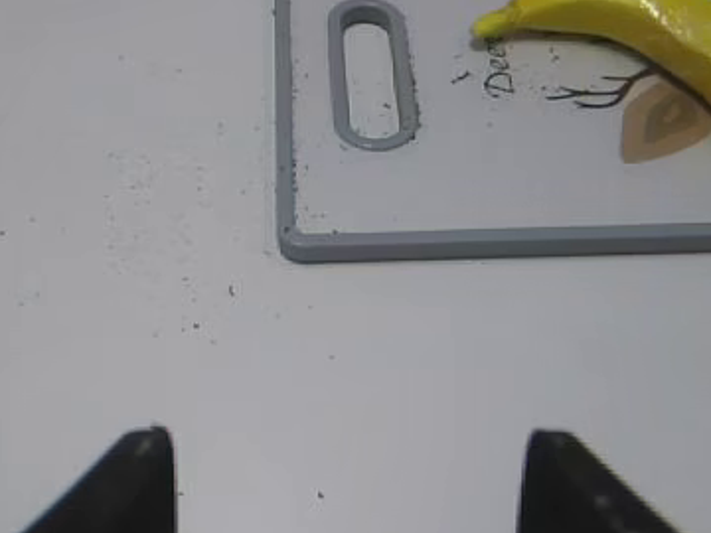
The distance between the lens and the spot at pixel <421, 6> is 0.510m.
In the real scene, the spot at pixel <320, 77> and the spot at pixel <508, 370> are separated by 0.182m, point to point.
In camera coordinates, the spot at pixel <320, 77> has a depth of 0.476m.
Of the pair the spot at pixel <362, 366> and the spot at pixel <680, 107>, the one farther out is the spot at pixel <680, 107>.
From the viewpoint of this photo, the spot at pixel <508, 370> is 0.379m away.
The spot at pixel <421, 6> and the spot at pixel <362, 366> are 0.221m apart.
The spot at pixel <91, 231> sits 0.422m from the camera.
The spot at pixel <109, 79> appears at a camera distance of 0.482m.
